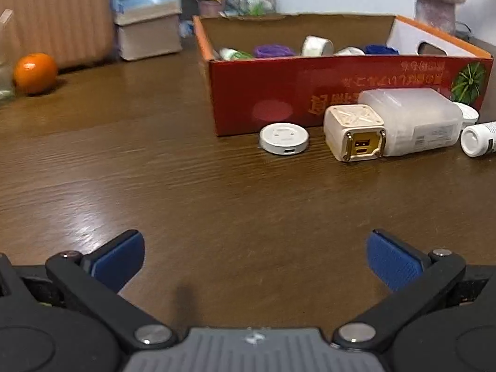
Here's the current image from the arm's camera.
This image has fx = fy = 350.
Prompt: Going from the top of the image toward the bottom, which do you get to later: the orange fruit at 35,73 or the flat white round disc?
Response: the flat white round disc

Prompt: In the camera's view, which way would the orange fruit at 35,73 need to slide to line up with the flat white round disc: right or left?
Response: right

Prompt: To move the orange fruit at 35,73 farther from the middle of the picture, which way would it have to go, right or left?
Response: left

